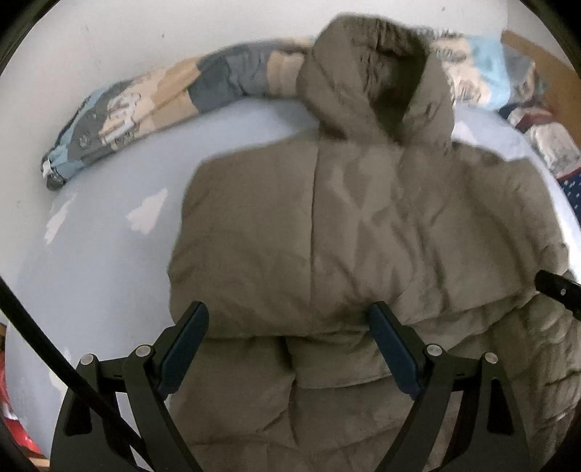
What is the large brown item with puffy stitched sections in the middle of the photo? It looks like a padded puffer jacket.
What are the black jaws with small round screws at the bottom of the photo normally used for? They are used for gripping and holding objects.
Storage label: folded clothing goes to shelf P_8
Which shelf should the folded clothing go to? Shelf P_8
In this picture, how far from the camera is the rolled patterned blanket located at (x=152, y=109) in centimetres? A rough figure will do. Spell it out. thirty-seven centimetres
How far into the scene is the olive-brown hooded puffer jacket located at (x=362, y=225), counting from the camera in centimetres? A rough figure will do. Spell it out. fourteen centimetres
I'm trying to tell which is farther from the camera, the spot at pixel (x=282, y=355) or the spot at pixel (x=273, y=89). the spot at pixel (x=273, y=89)
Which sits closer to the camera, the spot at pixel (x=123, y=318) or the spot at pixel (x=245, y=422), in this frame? the spot at pixel (x=245, y=422)
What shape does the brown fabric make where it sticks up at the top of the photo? A rounded loop or arch
